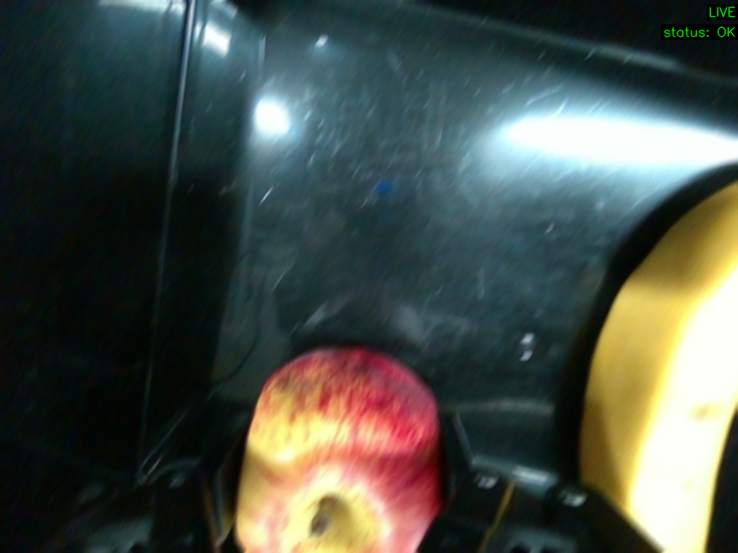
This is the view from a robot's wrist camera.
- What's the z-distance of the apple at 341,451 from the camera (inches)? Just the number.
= 4.8
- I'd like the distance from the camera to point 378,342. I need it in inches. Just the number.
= 7.1
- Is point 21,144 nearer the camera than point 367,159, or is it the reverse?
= point 21,144
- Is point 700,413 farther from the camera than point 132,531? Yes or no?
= Yes.
